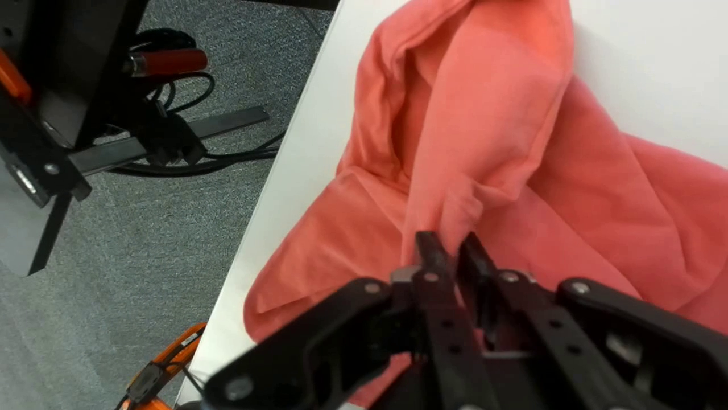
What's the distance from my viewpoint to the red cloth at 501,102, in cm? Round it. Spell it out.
seventeen centimetres
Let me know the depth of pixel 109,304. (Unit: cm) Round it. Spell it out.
one hundred seventy-nine centimetres
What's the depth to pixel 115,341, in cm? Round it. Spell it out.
one hundred eighty-nine centimetres
